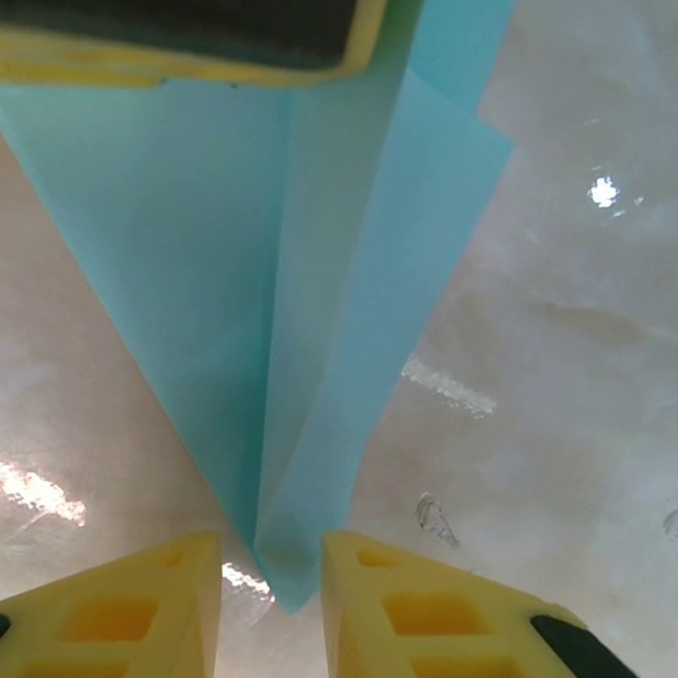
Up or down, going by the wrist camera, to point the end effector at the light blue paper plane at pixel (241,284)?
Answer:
up
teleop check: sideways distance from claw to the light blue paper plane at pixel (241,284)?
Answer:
left 0.5 cm
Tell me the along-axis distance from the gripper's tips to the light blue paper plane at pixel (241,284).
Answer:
about 2.1 cm
